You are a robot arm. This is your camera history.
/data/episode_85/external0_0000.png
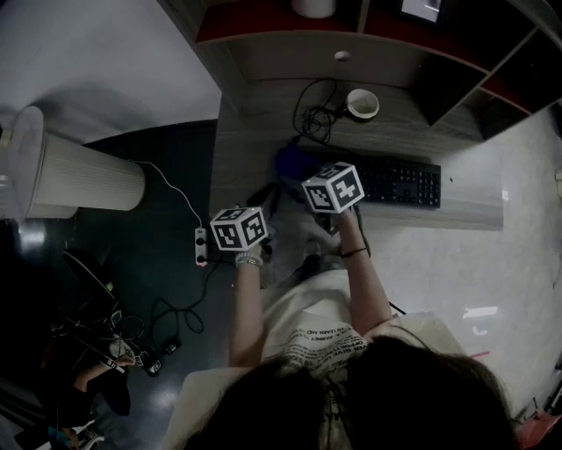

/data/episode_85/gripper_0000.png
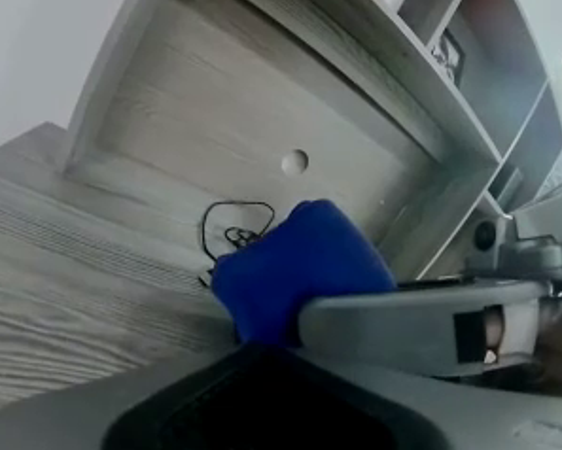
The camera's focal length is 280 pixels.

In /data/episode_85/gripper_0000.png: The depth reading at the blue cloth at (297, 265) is 135 mm.
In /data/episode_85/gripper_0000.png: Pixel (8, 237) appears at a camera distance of 149 mm.
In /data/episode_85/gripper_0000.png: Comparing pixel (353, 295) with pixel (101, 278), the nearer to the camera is pixel (353, 295).
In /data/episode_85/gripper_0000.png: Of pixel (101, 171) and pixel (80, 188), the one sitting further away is pixel (101, 171).
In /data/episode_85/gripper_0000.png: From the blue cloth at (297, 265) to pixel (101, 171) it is 293 mm.
